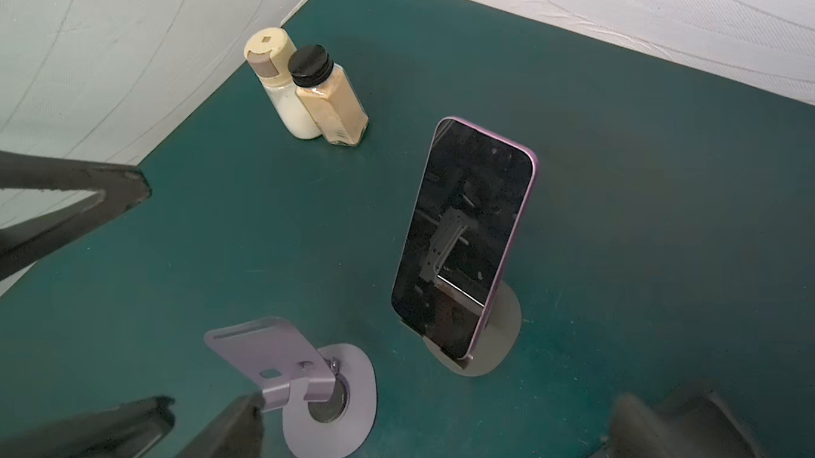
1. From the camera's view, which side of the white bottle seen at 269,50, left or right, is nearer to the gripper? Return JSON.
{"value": "right"}
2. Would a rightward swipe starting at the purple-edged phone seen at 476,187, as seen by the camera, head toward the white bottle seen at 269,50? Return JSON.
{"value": "no"}
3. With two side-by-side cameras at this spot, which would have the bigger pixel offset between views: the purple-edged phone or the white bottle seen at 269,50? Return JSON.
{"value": "the purple-edged phone"}
